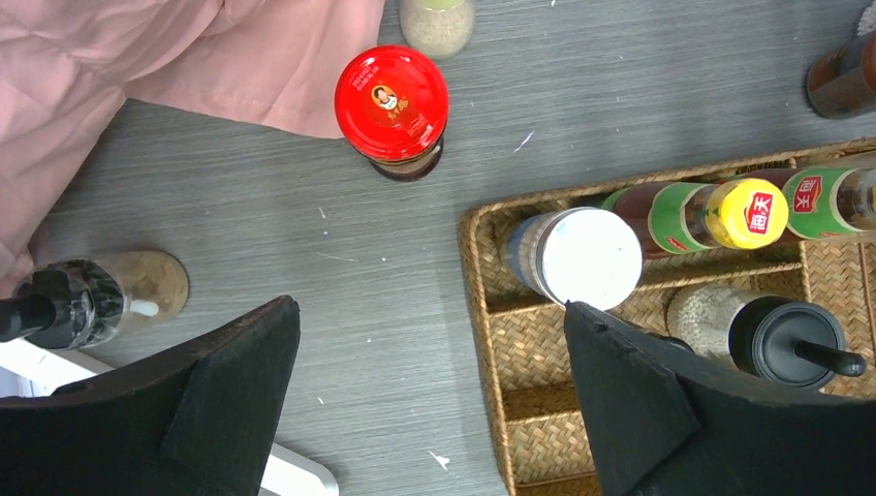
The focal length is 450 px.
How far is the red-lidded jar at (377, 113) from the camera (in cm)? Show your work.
Real size ≈ 6.4 cm
Edges: (336, 113), (447, 113)
Apparent size = 447 − 336 = 111 px
Depth = focal length × real size / apparent size = 450 × 6.4 / 111 = 25.9 cm
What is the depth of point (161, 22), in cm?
24.1
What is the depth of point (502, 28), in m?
0.387
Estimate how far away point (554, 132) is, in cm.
39.1
